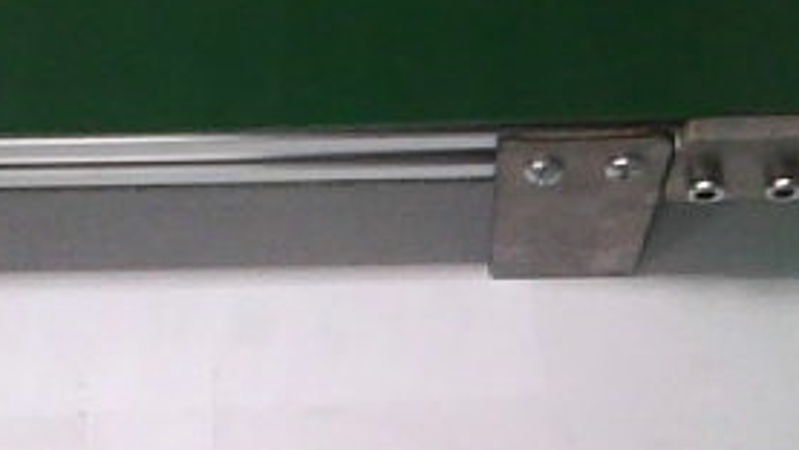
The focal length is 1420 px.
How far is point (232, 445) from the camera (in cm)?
32.4
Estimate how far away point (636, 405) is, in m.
0.322
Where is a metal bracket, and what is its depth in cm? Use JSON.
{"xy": [572, 188], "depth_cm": 28.9}
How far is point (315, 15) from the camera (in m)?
0.281
